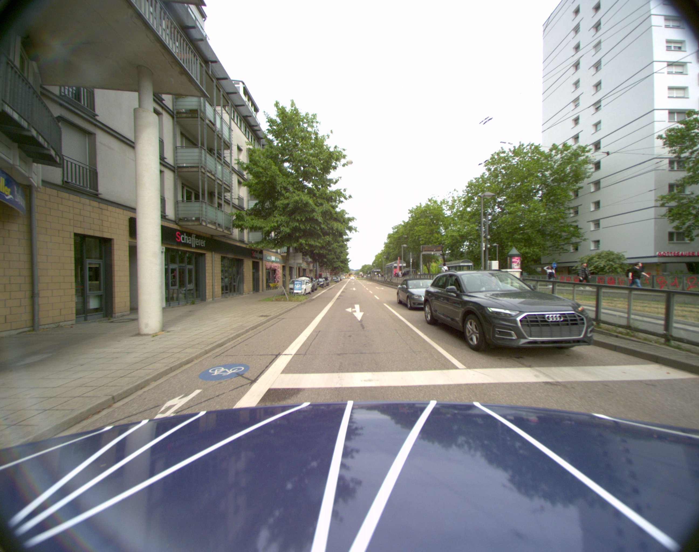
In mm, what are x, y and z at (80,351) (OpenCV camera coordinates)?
(-6137, 1640, 5577)

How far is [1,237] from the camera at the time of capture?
6283mm

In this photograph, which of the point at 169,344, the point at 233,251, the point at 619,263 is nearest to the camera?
the point at 169,344

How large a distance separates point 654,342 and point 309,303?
14291 mm

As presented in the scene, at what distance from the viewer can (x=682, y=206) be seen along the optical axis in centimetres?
2455

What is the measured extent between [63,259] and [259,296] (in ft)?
40.6

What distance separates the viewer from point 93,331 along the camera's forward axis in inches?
297

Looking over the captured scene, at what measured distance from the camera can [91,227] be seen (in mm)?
8436

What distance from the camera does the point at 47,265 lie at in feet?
23.7

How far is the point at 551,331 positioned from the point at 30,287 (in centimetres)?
1240

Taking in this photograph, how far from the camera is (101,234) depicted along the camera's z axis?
8797 mm

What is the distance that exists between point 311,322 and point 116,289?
297 inches

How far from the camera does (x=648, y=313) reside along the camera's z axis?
1000cm

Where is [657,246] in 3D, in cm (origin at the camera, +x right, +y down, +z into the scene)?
(3517, -368, 2817)

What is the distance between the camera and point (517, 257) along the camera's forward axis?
108 ft

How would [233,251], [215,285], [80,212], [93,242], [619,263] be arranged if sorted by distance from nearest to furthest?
[80,212] → [93,242] → [215,285] → [233,251] → [619,263]

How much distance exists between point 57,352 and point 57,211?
4803 mm

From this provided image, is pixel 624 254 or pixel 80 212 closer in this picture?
pixel 80 212

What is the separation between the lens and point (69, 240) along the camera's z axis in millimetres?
7767

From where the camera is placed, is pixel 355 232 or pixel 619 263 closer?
pixel 355 232

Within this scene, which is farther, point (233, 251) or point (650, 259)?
point (650, 259)

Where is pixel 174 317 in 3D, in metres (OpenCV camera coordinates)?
(-7.22, 1.61, 10.06)

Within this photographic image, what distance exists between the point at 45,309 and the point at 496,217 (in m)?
50.1
